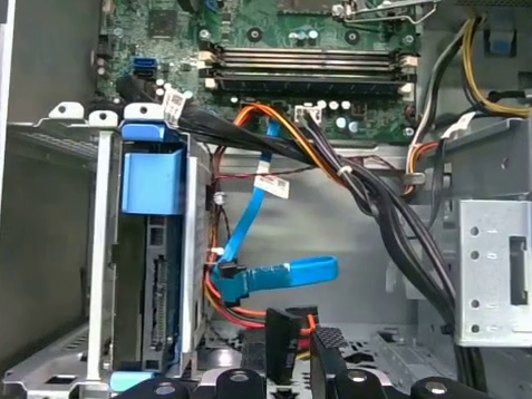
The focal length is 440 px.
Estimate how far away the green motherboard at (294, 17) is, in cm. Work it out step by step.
Physical span ≈ 23.9 cm
Opposite edges: (103, 6), (413, 25)
Apparent span = √((413 - 103)² + (25 - 6)²) = 311 px
Depth = focal length · physical span / apparent span = 440 · 23.9 / 311 = 33.8 cm
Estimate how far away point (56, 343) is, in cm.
24.1
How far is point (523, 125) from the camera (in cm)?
19.8
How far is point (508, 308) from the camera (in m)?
0.183
